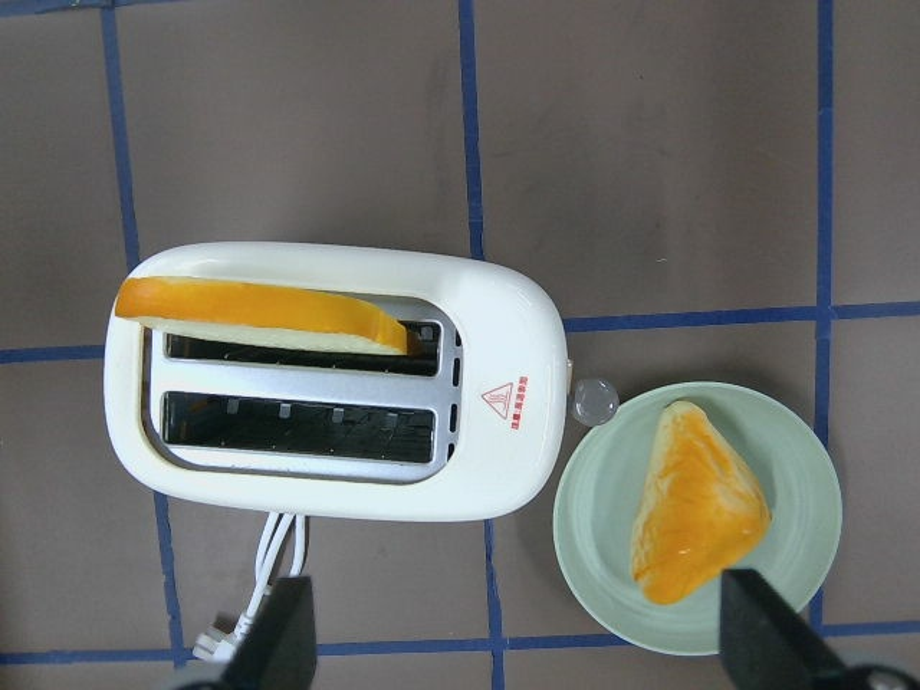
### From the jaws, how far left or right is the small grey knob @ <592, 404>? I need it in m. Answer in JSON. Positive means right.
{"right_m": 0.050}

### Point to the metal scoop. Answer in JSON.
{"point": null}

